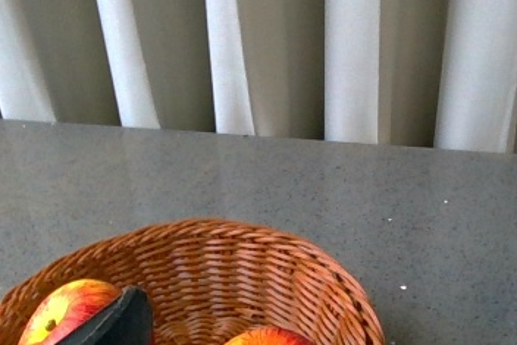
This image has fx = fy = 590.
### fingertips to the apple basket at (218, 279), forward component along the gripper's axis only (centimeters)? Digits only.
24.9

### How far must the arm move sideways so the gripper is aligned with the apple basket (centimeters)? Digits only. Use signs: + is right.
-8.7

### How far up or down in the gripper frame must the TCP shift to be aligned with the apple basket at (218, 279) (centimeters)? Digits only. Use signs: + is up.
-19.7

